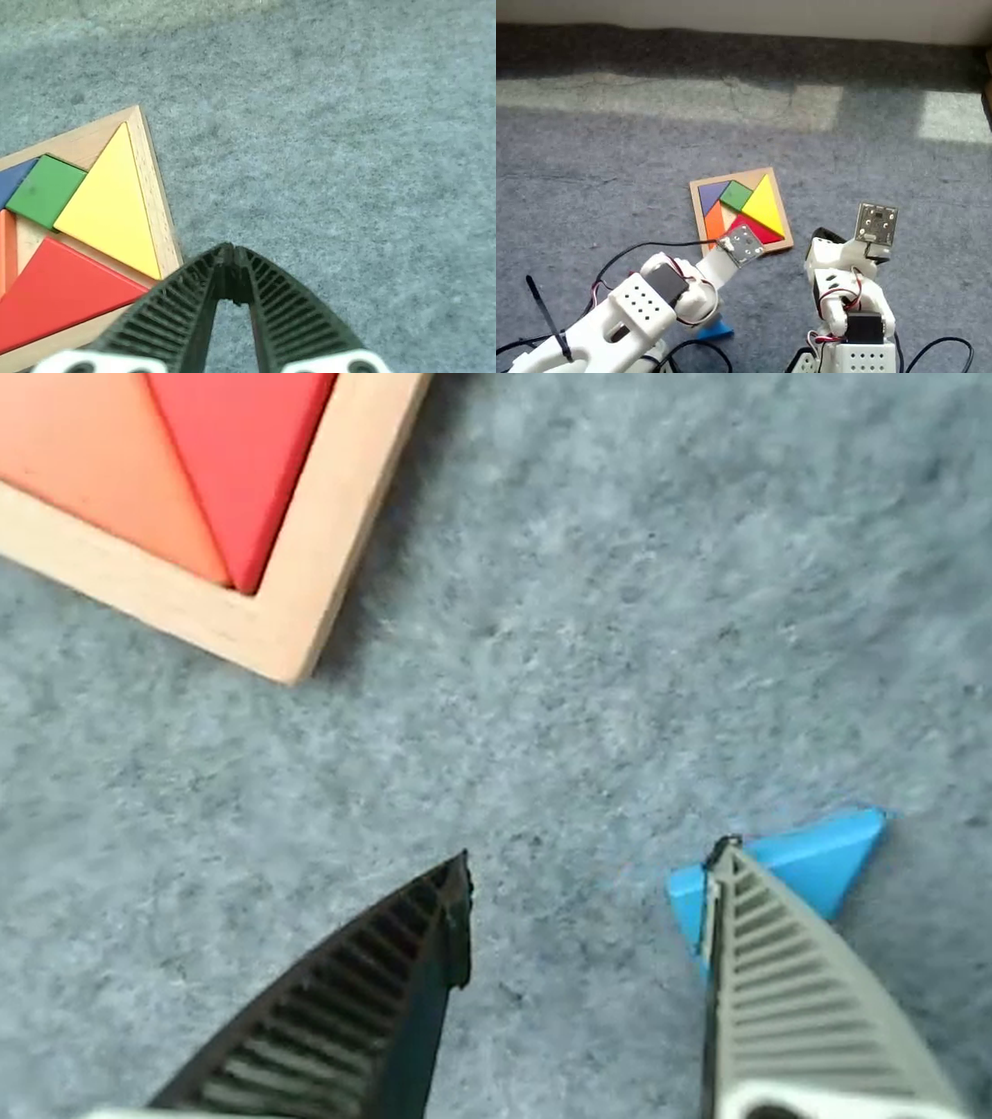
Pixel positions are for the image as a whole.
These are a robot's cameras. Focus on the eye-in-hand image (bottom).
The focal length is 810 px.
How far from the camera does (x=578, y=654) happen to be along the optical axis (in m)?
0.121

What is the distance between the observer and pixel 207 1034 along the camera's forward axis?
14.5 cm

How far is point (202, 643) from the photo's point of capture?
0.117 meters

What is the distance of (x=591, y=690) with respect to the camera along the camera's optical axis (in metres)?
0.123

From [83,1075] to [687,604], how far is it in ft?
0.444

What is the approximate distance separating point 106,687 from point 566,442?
7.9 cm

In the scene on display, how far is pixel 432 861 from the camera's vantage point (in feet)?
0.435

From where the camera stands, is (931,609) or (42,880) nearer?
(931,609)

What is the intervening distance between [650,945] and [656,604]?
0.185 feet

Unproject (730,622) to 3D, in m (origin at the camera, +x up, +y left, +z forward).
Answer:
(0.018, -0.034, 0.119)

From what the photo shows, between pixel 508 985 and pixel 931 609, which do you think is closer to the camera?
pixel 931 609

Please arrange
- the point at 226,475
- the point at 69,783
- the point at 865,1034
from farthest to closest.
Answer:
the point at 69,783 > the point at 226,475 > the point at 865,1034

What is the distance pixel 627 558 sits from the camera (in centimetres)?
11.7

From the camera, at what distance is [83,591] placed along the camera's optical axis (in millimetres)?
116

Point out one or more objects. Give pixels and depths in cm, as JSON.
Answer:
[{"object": "small blue triangle", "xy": [822, 855], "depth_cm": 12.2}]

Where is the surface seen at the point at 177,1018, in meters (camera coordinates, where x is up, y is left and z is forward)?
(-0.048, 0.057, 0.145)

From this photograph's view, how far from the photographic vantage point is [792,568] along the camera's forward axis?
4.56 inches

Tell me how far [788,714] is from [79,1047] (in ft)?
0.446
